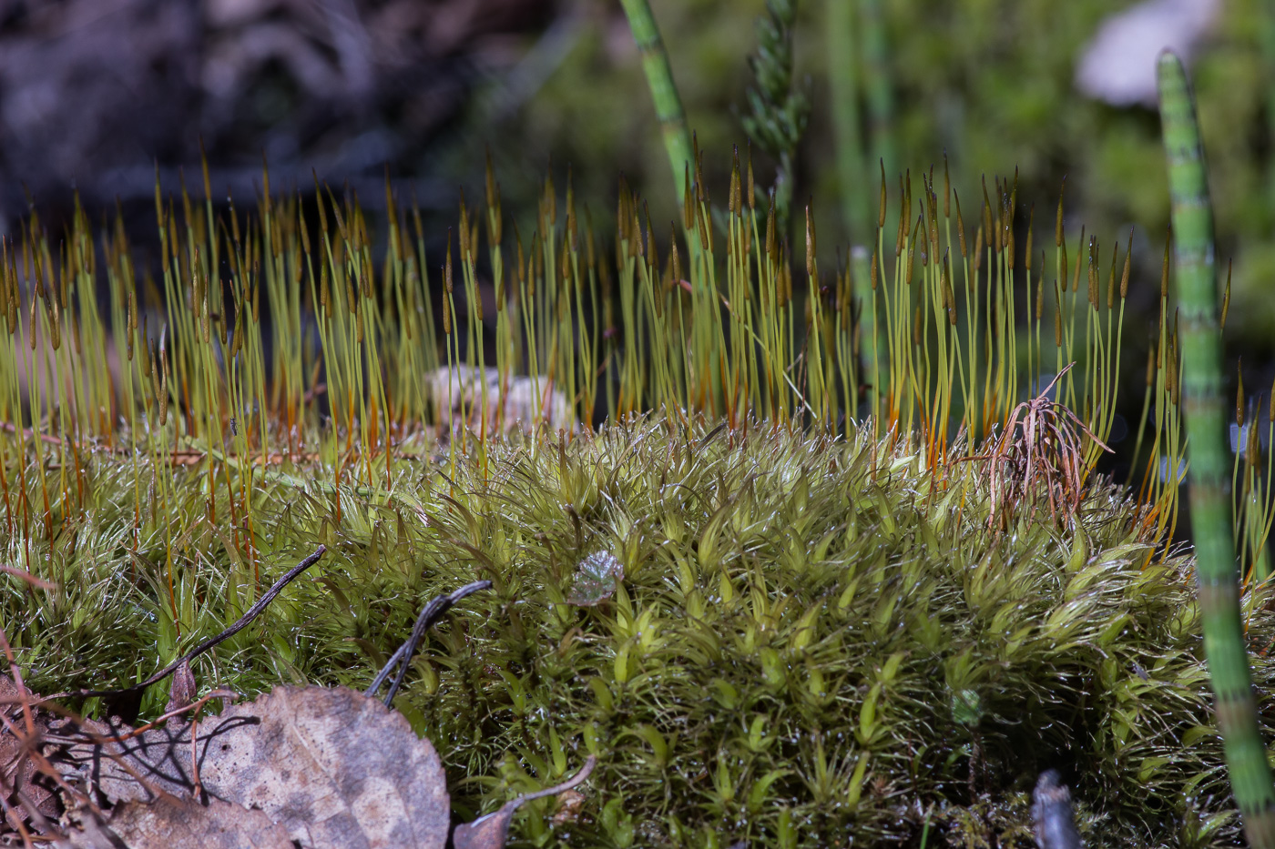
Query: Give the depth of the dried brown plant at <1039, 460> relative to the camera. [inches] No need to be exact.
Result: About 6 inches from the camera.
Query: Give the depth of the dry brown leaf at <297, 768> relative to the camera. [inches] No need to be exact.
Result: About 5 inches from the camera.
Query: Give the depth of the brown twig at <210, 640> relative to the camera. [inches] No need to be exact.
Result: About 5 inches from the camera.
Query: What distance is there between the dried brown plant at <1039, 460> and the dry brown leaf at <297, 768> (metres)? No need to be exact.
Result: I get 0.10 metres.
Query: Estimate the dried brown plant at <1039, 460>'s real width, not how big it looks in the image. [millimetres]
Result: Around 14 millimetres across.
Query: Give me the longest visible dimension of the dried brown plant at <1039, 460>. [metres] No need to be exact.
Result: It measures roughly 0.02 metres.
